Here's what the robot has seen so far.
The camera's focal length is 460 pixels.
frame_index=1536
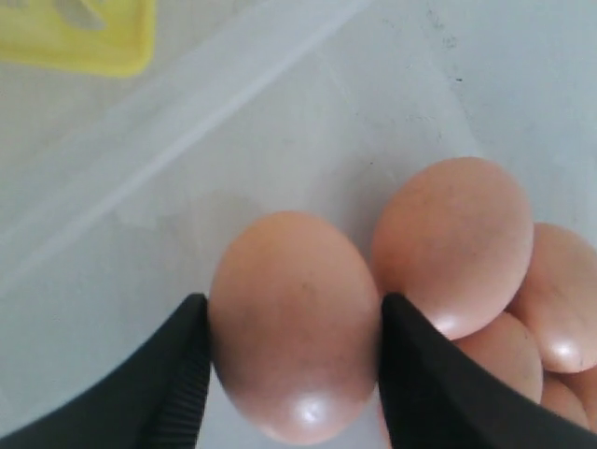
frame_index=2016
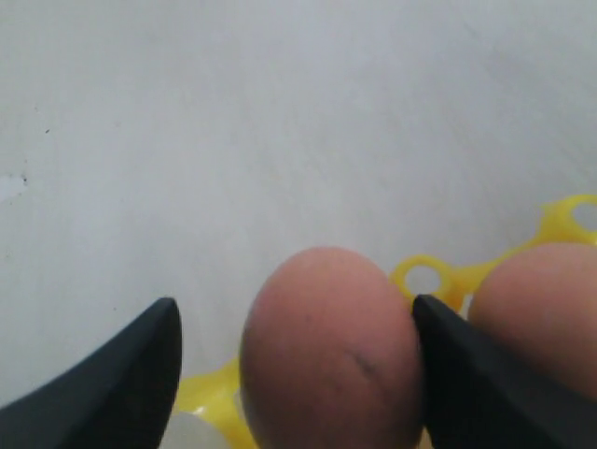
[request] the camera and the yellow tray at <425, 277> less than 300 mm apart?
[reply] Yes
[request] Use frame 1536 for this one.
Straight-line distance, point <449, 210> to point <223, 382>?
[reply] 73 mm or so.
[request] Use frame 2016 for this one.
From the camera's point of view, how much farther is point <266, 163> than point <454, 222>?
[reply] Roughly 41 mm farther from the camera.
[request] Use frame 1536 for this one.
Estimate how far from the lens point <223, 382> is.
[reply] About 105 mm from the camera.
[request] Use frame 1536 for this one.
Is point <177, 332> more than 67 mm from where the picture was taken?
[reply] Yes
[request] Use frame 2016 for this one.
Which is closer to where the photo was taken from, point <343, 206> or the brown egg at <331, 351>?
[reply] Closer: the brown egg at <331, 351>
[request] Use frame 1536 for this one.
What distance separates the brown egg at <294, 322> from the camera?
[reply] That's 96 mm.
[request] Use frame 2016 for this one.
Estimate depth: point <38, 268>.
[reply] 223 mm.
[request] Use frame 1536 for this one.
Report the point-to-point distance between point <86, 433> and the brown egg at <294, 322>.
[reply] Around 44 mm.
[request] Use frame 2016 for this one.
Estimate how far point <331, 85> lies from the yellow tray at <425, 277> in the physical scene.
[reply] That's roughly 117 mm.
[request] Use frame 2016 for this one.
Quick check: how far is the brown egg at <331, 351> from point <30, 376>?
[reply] They're about 160 mm apart.
